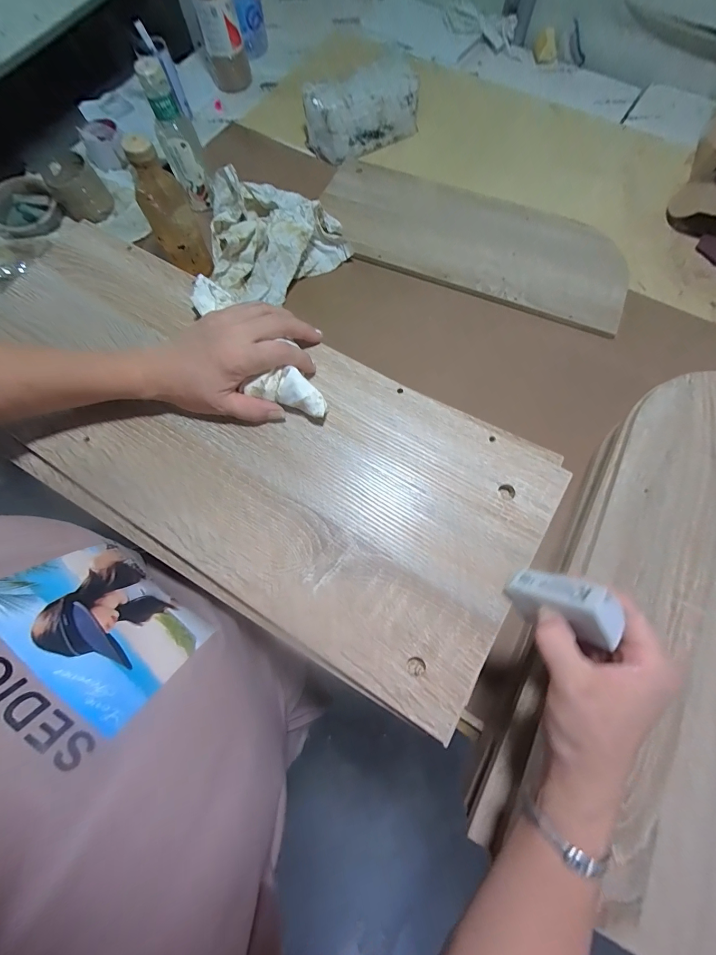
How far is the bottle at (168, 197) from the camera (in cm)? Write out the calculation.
Edge pixels: (131, 135), (198, 274)
Physical size ≈ 23.7 cm
Size in pixels = sqrt((198 - 131)^2 + (274 - 135)^2) = 154 px
Focal length ≈ 360 px
Depth = focal length * physical size / size in pixels = 360 * 23.7 / 154 = 55.4 cm
